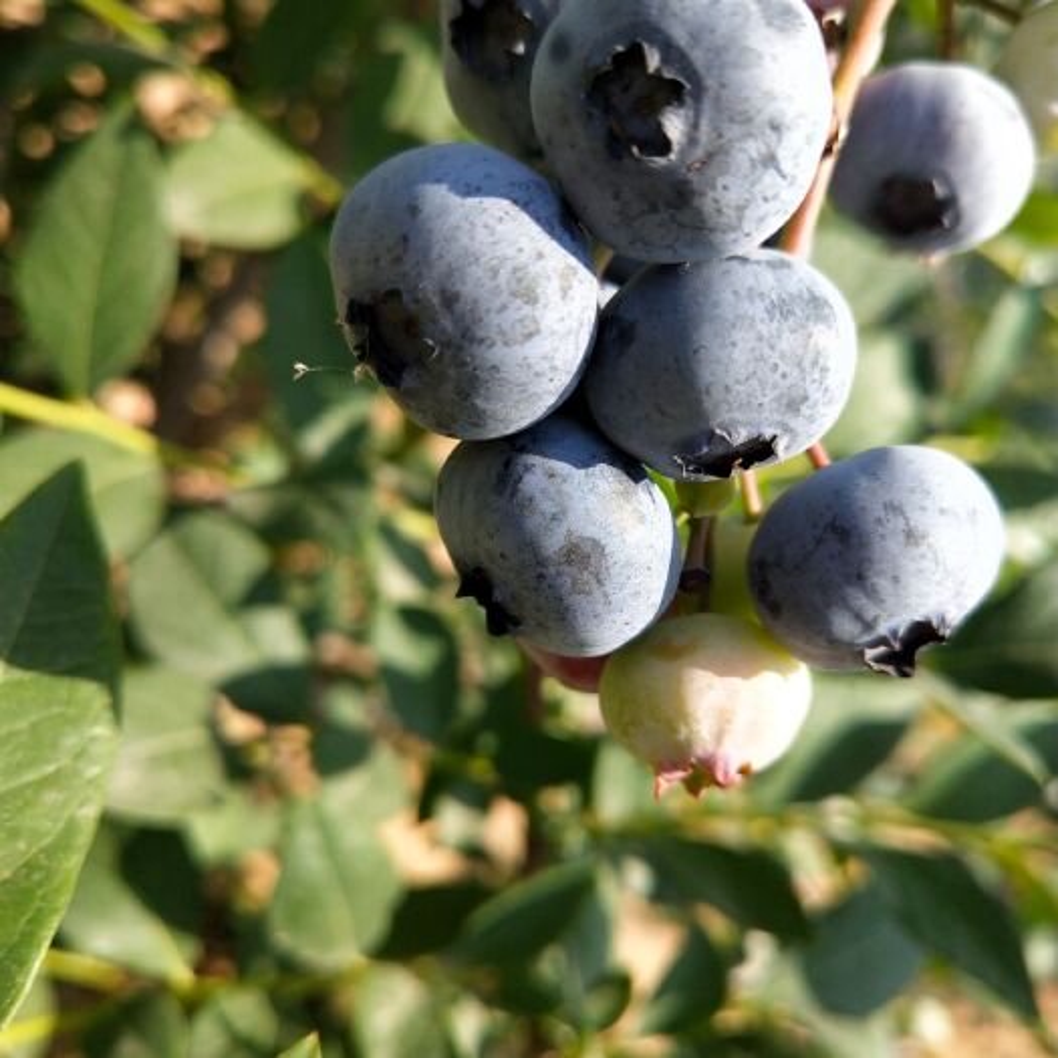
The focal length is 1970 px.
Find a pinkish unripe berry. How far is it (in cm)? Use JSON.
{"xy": [704, 700], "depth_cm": 11.0}
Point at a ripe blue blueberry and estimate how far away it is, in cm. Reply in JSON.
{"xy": [464, 289], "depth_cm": 9.6}
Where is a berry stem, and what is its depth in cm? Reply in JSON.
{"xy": [698, 565], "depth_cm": 11.4}
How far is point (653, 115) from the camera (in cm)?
9.4
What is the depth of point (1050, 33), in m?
0.128
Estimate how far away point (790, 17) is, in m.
0.096
